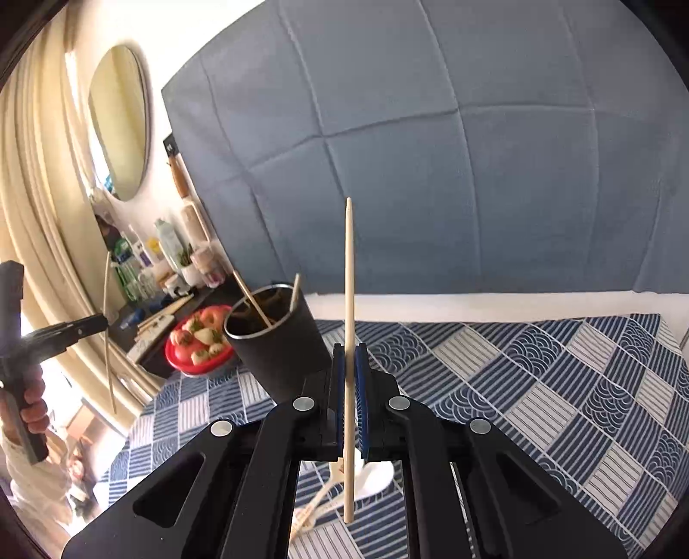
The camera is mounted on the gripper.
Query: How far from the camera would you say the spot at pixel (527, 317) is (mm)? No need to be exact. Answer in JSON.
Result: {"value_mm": 349}
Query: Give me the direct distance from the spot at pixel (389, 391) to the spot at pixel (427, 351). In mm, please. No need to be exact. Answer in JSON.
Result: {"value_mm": 309}
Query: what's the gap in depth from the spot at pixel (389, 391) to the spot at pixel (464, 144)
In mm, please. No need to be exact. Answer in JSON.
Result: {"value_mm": 204}
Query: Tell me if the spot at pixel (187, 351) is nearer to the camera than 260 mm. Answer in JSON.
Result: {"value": false}
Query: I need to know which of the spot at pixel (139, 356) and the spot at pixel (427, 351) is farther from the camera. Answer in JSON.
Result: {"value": "spot at pixel (139, 356)"}
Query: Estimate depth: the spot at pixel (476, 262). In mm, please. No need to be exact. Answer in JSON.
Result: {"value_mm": 391}
